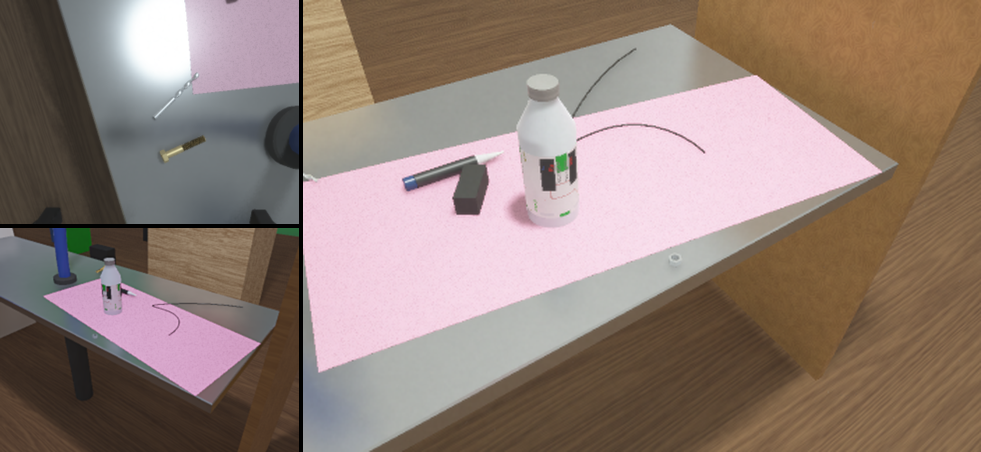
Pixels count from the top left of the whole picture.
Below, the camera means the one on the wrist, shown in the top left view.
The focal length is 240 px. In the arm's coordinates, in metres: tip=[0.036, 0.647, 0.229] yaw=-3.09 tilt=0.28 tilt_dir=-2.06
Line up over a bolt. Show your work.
Bolt: at (181, 148)
Where the gripper would land: (133, 140)
Gap right in the image ≈ 0.062 m
Gap up in the image ≈ -0.010 m
Image right, in the arm's axes = (cos(yaw), sin(yaw)) = (cos(-3.09), sin(-3.09)) = (-0.999, -0.052)
Image up, in the arm's axes = (-sin(yaw), cos(yaw)) = (0.052, -0.999)
Move = gap right * image right + gap up * image up = 0.062 * (-0.999, -0.052) + (-0.010) * (0.052, -0.999) = (-0.062, 0.007) m
Goal = tip + move = (0.036, 0.647) + (-0.062, 0.007) = (-0.026, 0.654) m
Length of the move = sqrt((-0.062)^2 + 0.007^2) = 0.062 m
Lined up to begin with (within 0.02 m)? 0.062 >= 0.02, so no
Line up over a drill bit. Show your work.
Drill bit: at (173, 97)
Where the gripper would land: (133, 140)
Gap right in the image ≈ 0.052 m
Gap up in the image ≈ 0.055 m
Image right, in the arm's axes = (cos(yaw), sin(yaw)) = (cos(-3.09), sin(-3.09)) = (-0.999, -0.052)
Image up, in the arm's axes = (-sin(yaw), cos(yaw)) = (0.052, -0.999)
Move = gap right * image right + gap up * image up = 0.052 * (-0.999, -0.052) + 0.055 * (0.052, -0.999) = (-0.049, -0.058) m
Goal = tip + move = (0.036, 0.647) + (-0.049, -0.058) = (-0.013, 0.589) m
Length of the move = sqrt((-0.049)^2 + (-0.058)^2) = 0.076 m
Lined up to begin with (within 0.02 m)? 0.076 >= 0.02, so no
